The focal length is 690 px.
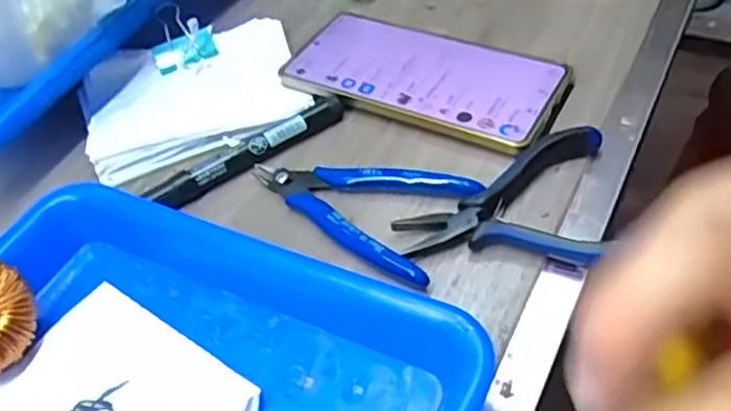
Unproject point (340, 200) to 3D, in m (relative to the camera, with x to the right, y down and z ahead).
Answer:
(-0.013, -0.003, 0.369)

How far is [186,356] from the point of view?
1.035 ft

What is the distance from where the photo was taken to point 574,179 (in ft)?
1.168

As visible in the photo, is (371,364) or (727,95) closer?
(371,364)

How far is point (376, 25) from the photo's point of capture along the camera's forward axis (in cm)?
44.7

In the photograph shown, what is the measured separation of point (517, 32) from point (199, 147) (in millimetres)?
214

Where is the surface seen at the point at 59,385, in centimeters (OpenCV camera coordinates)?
(-13.9, 8.2, 31.3)

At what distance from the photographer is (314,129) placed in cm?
39.9

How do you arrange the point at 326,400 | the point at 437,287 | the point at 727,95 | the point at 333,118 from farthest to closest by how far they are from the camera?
the point at 727,95 → the point at 333,118 → the point at 437,287 → the point at 326,400

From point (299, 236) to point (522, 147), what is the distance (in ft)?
0.417

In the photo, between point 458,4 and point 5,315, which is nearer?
point 5,315

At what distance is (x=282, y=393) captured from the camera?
11.74 inches

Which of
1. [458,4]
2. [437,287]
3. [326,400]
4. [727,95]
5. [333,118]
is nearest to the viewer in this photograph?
[326,400]

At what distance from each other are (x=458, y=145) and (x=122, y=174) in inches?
7.60

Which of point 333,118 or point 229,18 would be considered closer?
point 333,118

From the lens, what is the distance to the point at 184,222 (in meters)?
0.341

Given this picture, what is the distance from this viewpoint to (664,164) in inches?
56.65

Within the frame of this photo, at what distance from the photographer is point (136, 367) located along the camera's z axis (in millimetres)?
315

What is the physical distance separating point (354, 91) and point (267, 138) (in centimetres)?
6.0

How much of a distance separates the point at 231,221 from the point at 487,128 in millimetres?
149

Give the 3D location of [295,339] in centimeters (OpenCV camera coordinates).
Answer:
(-3.2, 6.1, 31.4)

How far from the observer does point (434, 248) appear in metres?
0.339

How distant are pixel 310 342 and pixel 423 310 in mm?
57
